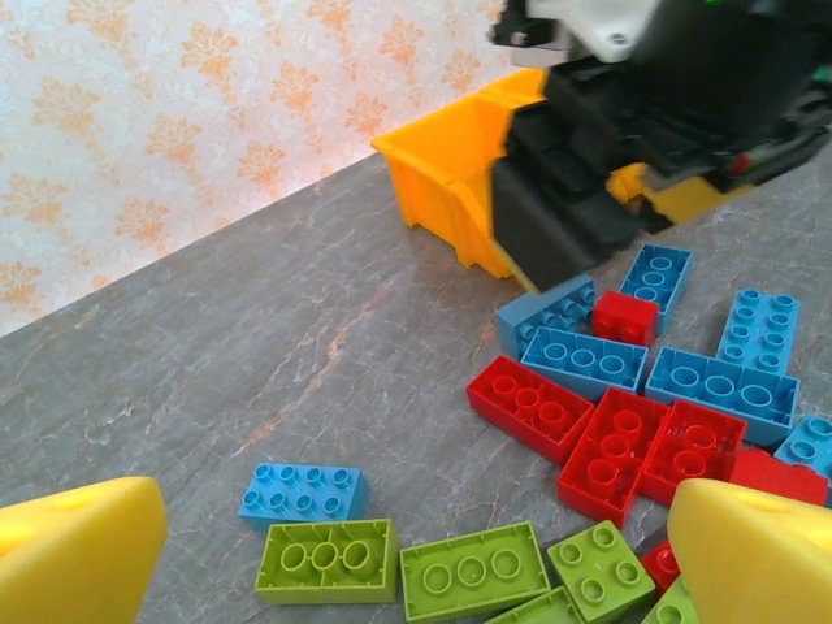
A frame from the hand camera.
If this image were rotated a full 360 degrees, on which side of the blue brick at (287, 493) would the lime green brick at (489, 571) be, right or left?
right

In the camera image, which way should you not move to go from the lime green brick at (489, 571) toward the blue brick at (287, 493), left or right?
right

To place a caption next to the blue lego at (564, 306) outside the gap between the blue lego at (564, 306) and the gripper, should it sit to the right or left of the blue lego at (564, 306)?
right

